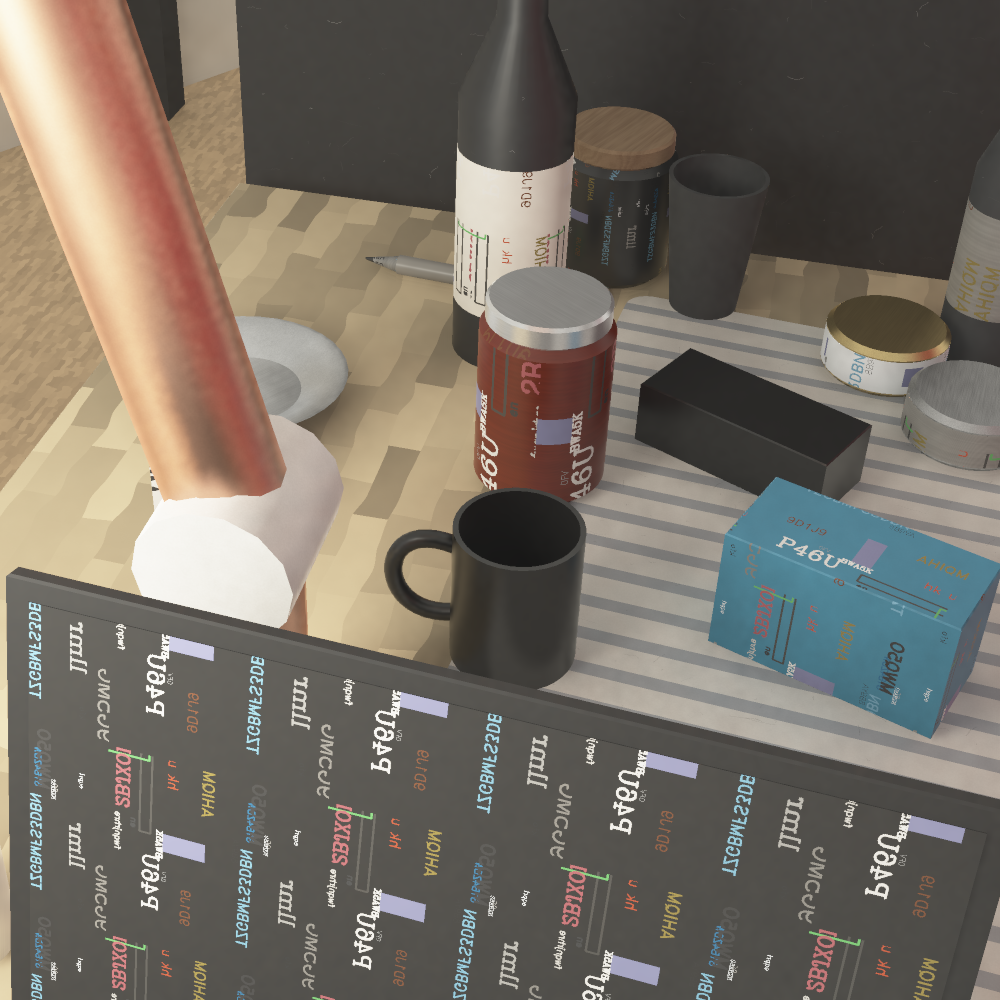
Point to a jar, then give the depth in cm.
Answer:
(620, 195), 116.0 cm

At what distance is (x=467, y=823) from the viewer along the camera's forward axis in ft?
1.869

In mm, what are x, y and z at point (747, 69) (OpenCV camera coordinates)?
(187, -325, 1226)

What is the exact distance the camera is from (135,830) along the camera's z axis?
612mm

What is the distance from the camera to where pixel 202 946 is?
0.624 meters

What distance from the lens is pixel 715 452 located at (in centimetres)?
101.5

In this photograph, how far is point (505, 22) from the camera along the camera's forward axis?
0.993 metres

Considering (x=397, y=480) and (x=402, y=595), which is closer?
(x=402, y=595)

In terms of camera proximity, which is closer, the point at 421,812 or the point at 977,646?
the point at 421,812

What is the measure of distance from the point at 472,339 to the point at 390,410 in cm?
8.2

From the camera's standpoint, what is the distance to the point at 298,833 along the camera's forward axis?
1.940 feet

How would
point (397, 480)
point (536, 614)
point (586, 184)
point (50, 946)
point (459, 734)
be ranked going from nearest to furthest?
point (459, 734), point (50, 946), point (536, 614), point (397, 480), point (586, 184)

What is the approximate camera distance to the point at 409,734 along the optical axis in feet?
1.846

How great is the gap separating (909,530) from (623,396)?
11.03 inches

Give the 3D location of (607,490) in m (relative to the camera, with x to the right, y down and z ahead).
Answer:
(0.067, -0.006, 1.009)

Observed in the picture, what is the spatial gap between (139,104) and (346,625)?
0.379 metres

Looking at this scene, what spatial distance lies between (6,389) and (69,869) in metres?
2.077

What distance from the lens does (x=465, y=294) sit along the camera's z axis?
43.10 inches
